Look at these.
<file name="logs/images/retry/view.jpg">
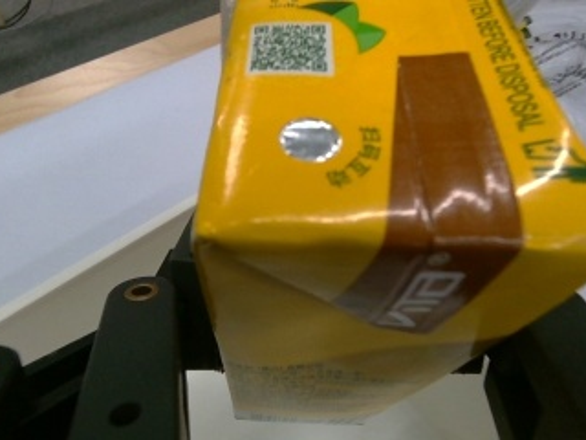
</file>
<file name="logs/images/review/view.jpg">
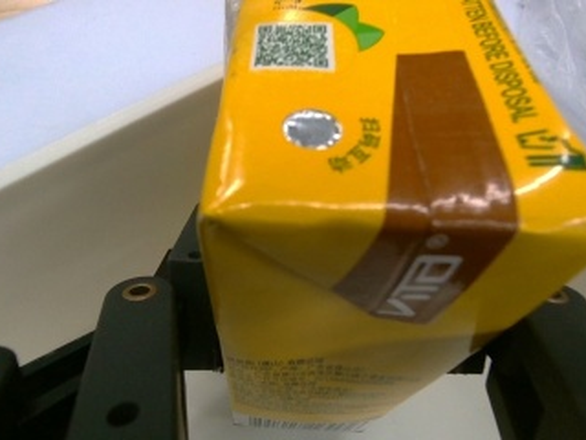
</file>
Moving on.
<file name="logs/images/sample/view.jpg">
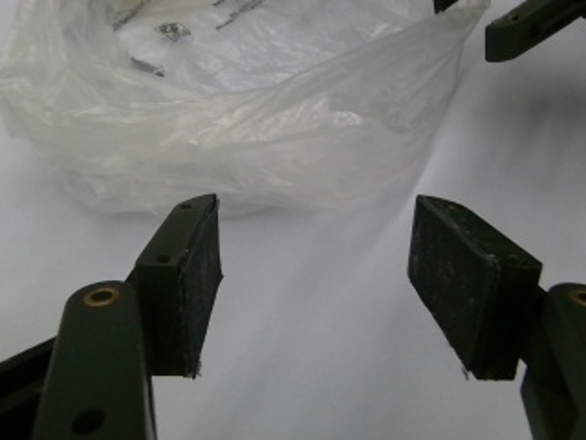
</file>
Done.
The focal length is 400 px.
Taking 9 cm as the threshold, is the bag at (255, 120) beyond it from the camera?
yes
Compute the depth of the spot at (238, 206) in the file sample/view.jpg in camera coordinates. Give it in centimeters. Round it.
21
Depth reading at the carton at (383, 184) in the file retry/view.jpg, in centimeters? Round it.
5
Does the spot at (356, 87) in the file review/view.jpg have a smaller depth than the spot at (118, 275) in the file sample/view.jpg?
yes
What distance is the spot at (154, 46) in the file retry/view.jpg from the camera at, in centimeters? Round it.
34
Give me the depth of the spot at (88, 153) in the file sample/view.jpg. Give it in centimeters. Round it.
18
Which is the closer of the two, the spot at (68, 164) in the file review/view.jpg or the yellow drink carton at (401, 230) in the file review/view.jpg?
yellow drink carton at (401, 230) in the file review/view.jpg
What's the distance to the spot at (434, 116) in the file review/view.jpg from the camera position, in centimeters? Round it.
5
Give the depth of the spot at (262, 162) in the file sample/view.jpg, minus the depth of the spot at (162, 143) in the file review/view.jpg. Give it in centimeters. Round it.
9
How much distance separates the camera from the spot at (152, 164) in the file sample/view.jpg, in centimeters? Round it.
18
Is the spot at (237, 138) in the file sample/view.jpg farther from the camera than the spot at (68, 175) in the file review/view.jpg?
yes
